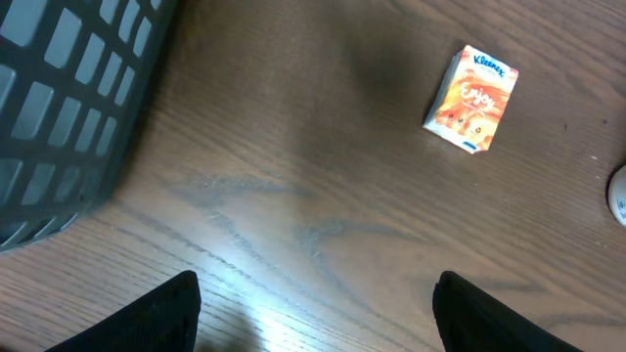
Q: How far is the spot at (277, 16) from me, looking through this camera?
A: From where the picture was taken, the spot at (277, 16) is about 27.6 cm away.
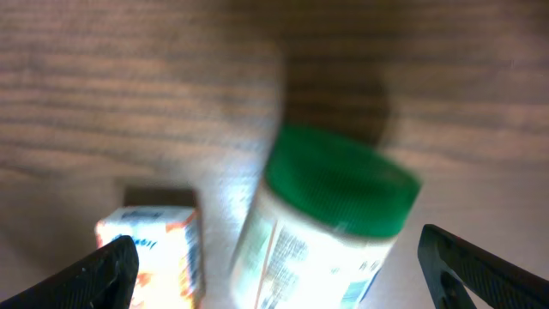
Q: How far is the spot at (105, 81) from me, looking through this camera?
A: From where the picture was taken, the spot at (105, 81) is about 16.4 cm away.
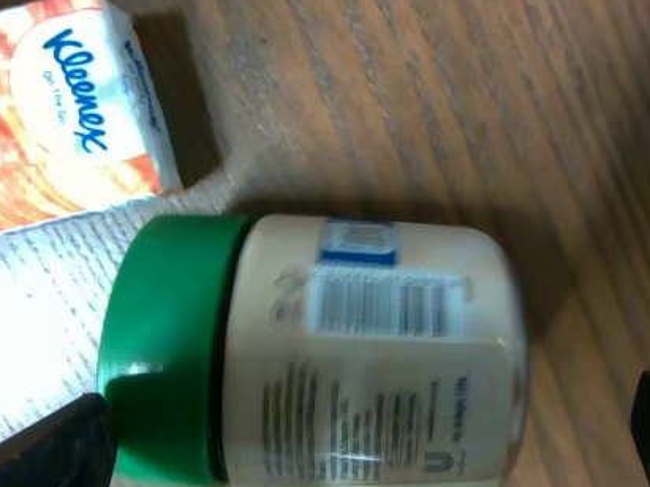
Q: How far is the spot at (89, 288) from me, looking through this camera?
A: From where the picture was taken, the spot at (89, 288) is about 16.5 cm away.
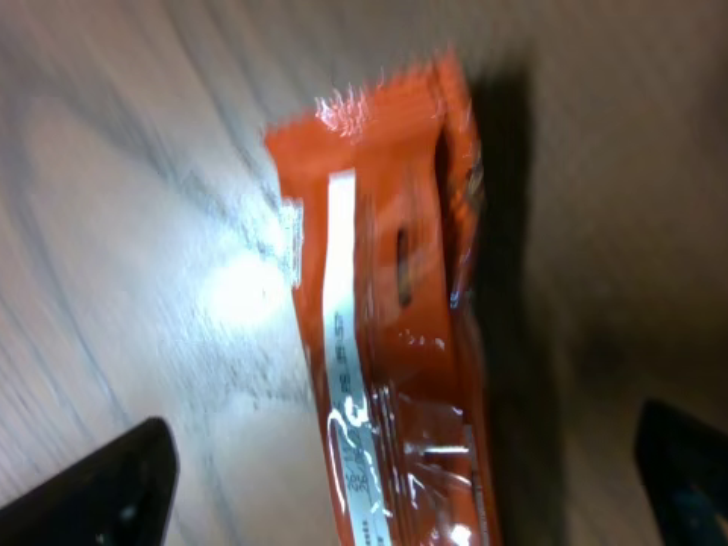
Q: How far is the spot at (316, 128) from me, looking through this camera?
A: From where the picture was taken, the spot at (316, 128) is about 9.7 cm away.
